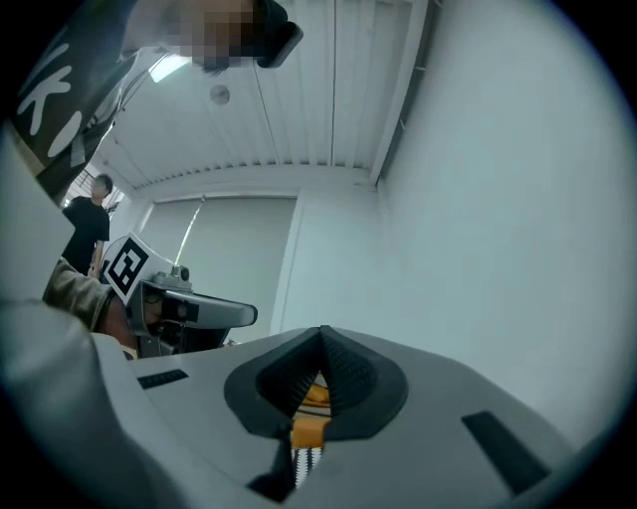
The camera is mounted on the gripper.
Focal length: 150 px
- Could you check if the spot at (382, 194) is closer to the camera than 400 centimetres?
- Yes
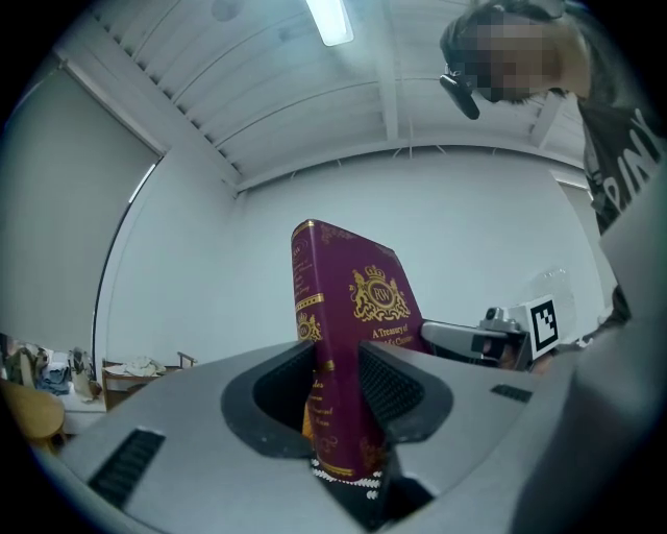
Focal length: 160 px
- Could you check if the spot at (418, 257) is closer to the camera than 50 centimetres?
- No
